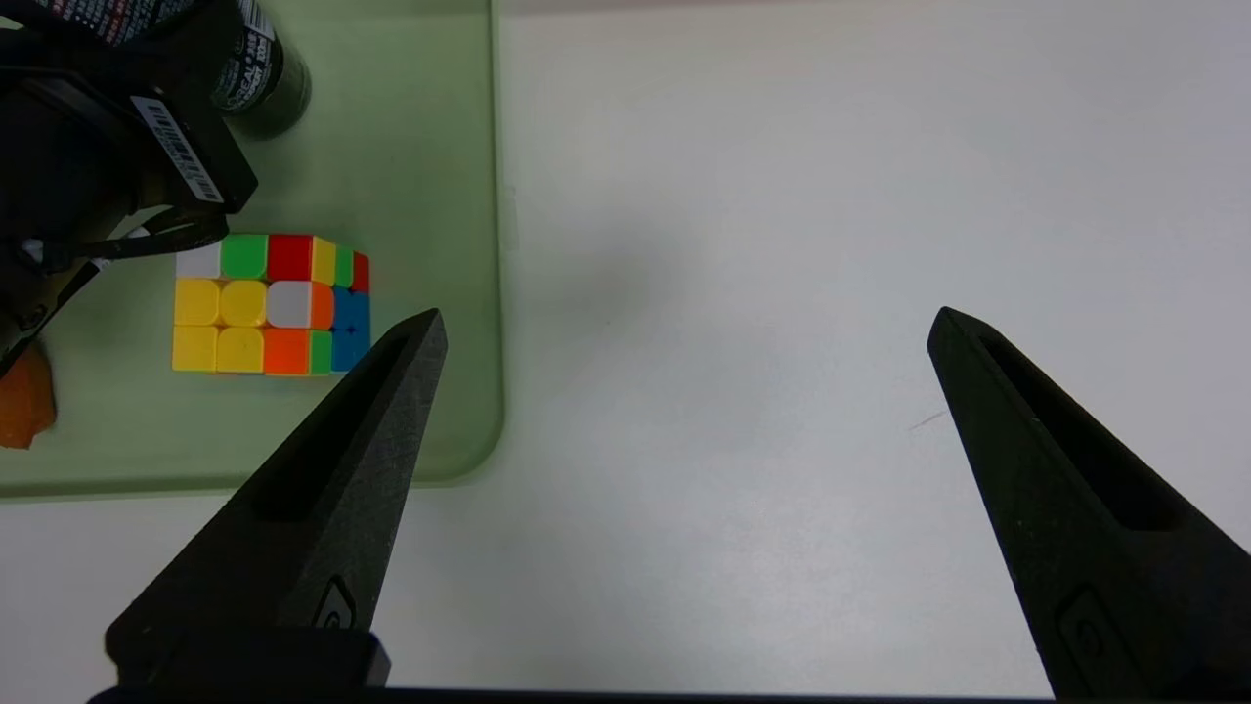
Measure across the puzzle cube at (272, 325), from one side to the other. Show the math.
Physical span ≈ 5.5 cm
Edge pixels: (270, 374), (276, 235)
Span in pixels = √((276 - 270)² + (374 - 235)²) = 139 px
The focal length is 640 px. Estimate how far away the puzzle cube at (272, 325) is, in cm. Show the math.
Distance = focal length × physical span / span in pixels = 640 × 5.5 / 139 = 25.3 cm
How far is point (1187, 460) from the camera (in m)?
0.301
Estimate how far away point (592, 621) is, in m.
0.300
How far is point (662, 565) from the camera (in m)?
0.300
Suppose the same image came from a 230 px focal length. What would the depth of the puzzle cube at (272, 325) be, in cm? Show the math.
Distance = focal length × physical span / span in pixels = 230 × 5.5 / 139 = 9.1 cm
